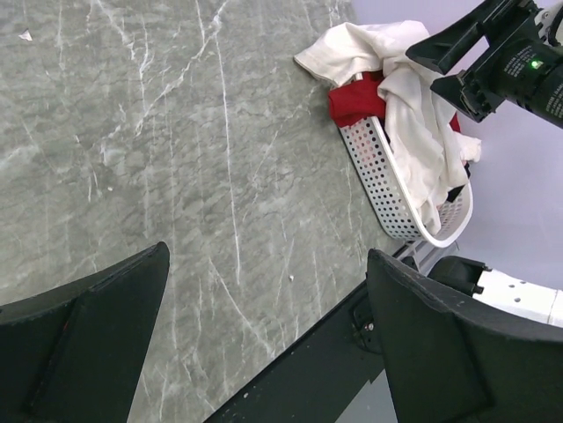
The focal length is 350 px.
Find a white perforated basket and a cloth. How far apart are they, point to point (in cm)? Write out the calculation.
White perforated basket: at (366, 143), depth ≈ 53.8 cm
Cloth: at (427, 147), depth ≈ 51.5 cm
Gap across the image ≈ 8.7 cm
Depth gap = 53.8 − 51.5 = 2.3 cm
Distance = √(gap across the image² + depth gap²) = √(8.7² + 2.3²) = 9.0 cm
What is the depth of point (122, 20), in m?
0.382
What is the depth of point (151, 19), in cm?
40.4
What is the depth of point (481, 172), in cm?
67.8
